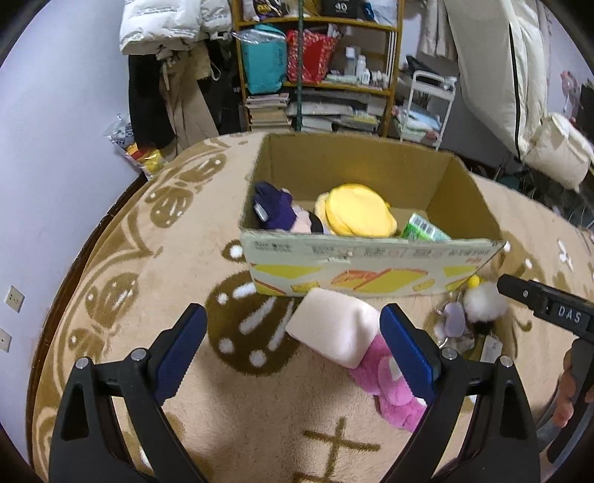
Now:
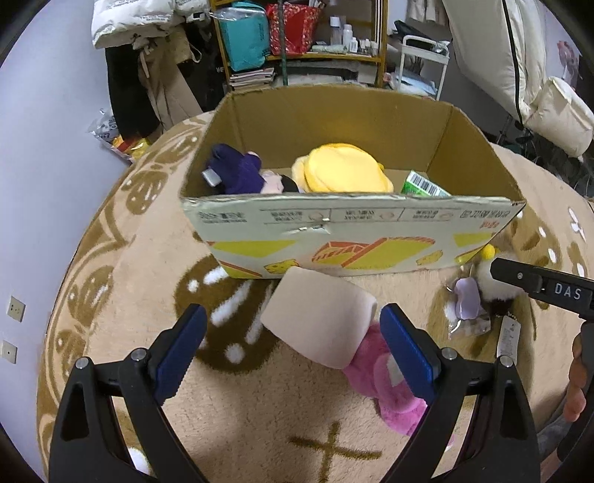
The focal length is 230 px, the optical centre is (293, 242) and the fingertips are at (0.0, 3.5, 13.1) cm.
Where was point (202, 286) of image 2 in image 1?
[231, 299]
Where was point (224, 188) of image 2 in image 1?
[267, 221]
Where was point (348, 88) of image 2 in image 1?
[366, 139]
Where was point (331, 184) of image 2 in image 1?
[348, 221]
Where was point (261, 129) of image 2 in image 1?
[290, 167]
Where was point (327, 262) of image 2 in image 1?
[342, 285]
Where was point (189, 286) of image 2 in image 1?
[219, 299]
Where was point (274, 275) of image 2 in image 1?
[296, 294]
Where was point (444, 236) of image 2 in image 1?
[436, 268]
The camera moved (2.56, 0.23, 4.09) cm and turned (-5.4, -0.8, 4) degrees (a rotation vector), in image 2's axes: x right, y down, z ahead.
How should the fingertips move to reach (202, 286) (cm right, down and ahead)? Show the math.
Match in image 1: (231, 299)
Lens distortion: too large to triangulate
Estimated depth: about 20.2 cm
Right of the camera: about -8.6 cm
Down from the camera: about 4.1 cm
From the fingertips = (right, down, depth) - fingertips = (-8.6, 4.1, 20.2) - (0.0, 3.5, 13.1) = (-8.6, 0.6, 7.1) cm
Would closing now pinch that exact spot? no
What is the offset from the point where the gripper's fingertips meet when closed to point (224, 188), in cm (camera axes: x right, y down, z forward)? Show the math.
Match in image 1: (267, 221)
Lens distortion: too large to triangulate
Estimated depth: about 14.8 cm
Right of the camera: about -4.7 cm
Down from the camera: about -3.6 cm
From the fingertips = (right, down, depth) - fingertips = (-4.7, -3.6, 14.8) - (0.0, 3.5, 13.1) = (-4.7, -7.1, 1.7) cm
Would closing now pinch that exact spot? no
